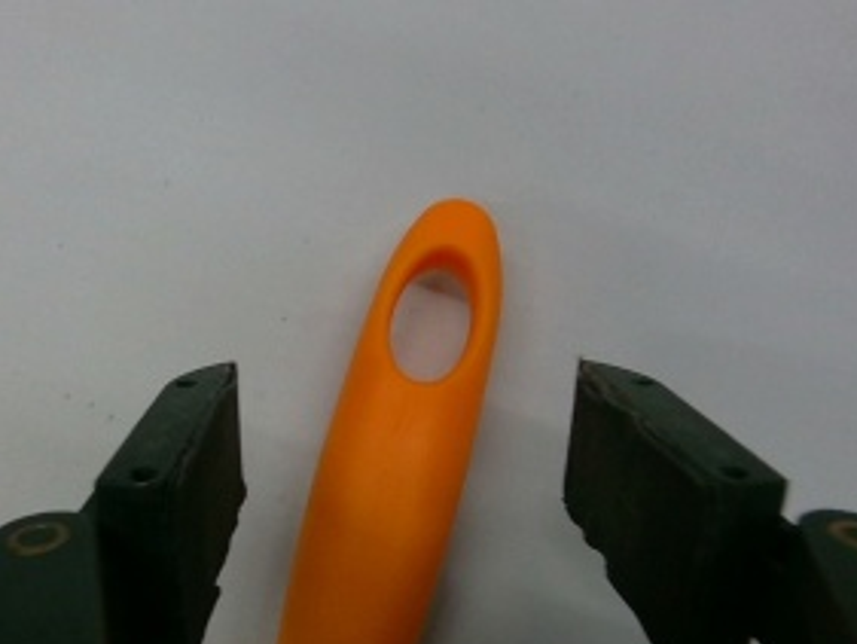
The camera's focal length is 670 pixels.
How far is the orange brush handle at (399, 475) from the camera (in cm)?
11.2
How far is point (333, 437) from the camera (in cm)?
11.5
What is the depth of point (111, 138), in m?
0.143
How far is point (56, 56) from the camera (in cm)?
14.9
